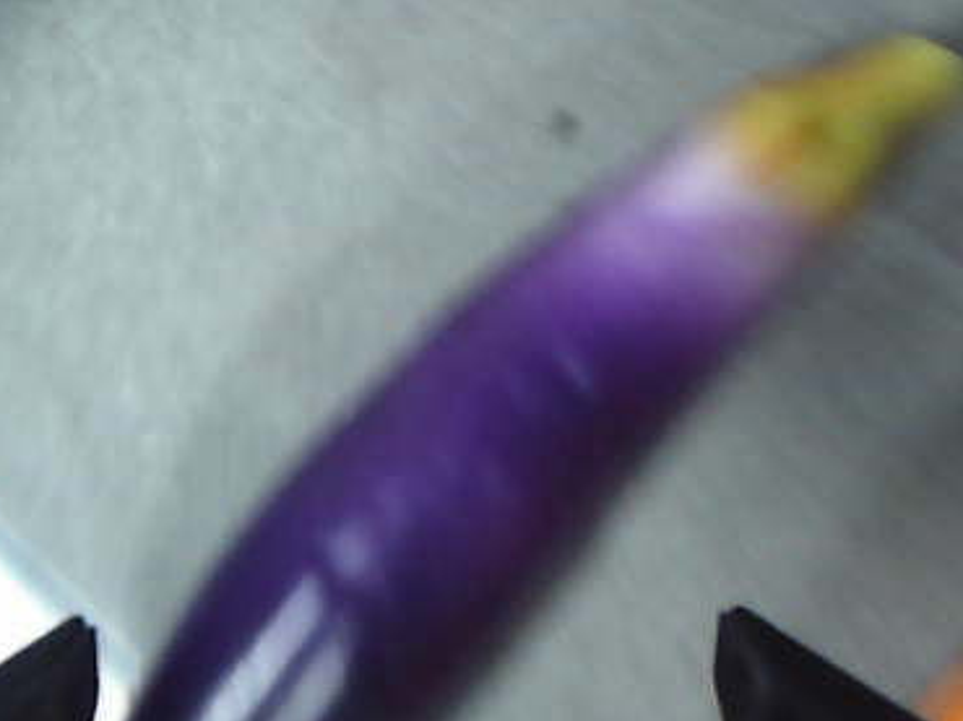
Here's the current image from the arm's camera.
[request] Should you shift left or right to be lined up with the eggplant at (490, 464)?
(1) left
(2) right
[reply] (2)
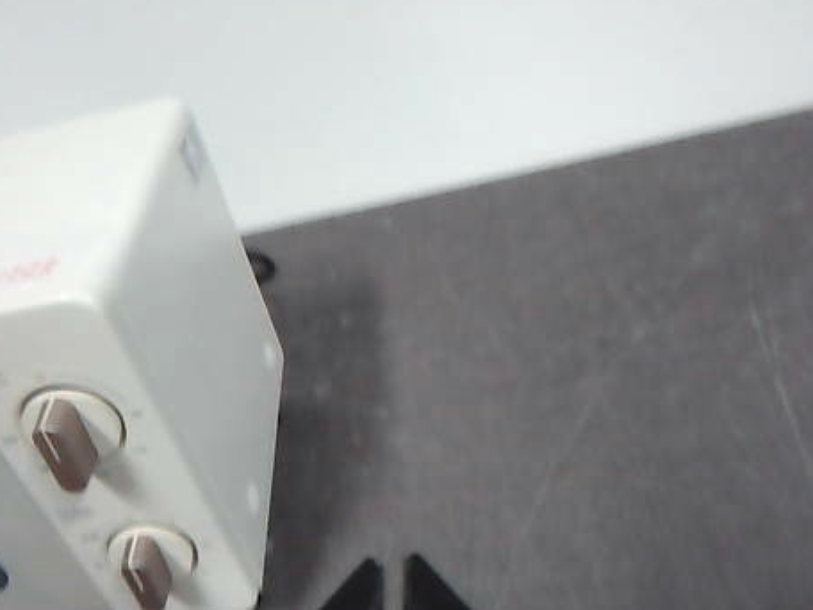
[request] Should you shift left or right to be lined up with the oven at (38, 393)?
(1) right
(2) left
[reply] (2)
